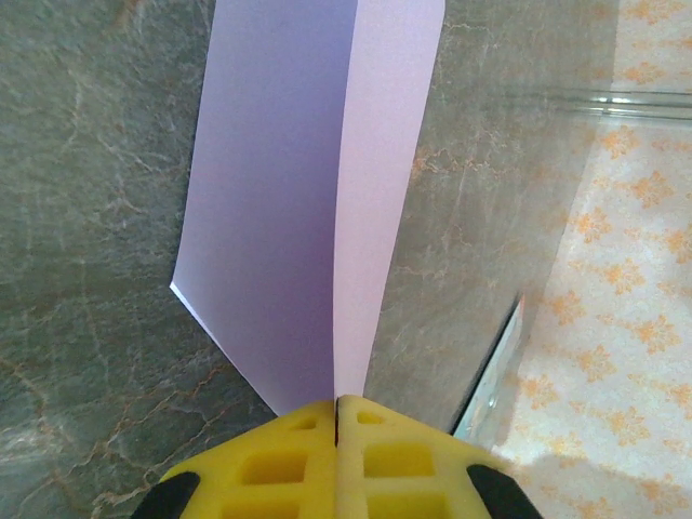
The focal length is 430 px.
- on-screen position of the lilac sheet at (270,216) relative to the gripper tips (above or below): above
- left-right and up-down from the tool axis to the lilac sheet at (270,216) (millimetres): 18 to the left, 37 up
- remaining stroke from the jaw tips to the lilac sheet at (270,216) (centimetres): 2.7
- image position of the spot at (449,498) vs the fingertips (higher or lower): lower
